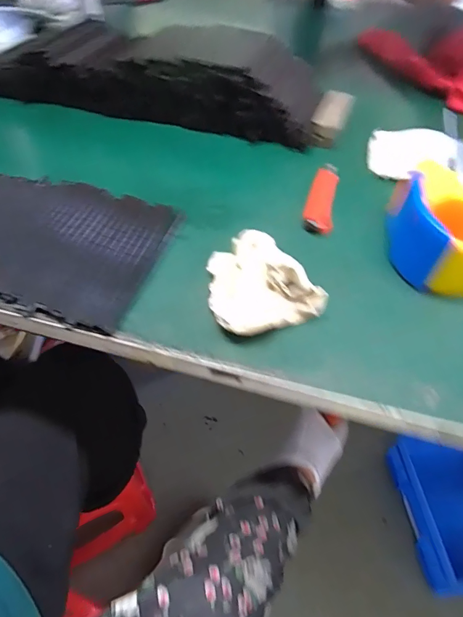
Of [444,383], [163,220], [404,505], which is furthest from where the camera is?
[404,505]

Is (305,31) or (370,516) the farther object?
(305,31)

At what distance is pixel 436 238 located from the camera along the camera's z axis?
0.323m

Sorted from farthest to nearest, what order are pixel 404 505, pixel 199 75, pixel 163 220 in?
pixel 404 505
pixel 199 75
pixel 163 220

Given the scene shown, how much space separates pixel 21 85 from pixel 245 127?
0.363 meters

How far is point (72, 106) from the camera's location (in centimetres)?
61.0

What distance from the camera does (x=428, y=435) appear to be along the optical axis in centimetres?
27.9

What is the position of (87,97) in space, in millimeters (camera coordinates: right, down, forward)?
(-212, -309, 586)

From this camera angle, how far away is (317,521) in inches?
40.91

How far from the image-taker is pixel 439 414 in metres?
0.272

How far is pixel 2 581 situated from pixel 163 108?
561mm

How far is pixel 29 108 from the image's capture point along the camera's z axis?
62.5 cm

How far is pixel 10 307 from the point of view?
323mm

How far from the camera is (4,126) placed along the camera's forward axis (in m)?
0.629

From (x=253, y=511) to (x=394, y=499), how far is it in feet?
2.640

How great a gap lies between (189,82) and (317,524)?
1.039 metres

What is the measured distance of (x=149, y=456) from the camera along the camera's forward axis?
1030 millimetres

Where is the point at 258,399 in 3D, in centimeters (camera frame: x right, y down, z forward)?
(7.3, 24.8, 108.3)

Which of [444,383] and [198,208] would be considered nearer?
[444,383]

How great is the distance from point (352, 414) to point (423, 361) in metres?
0.073

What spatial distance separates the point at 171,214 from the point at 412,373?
0.273 metres

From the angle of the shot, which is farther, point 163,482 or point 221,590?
point 163,482

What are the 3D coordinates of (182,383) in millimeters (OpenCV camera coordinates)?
(-140, 215, 1123)
